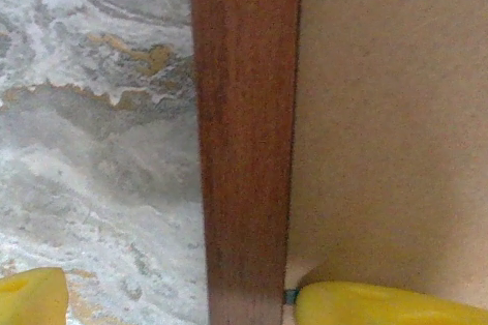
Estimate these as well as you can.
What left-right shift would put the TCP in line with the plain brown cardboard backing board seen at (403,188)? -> Right by 0.041 m
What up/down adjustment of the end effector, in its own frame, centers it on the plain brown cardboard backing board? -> Up by 0.028 m
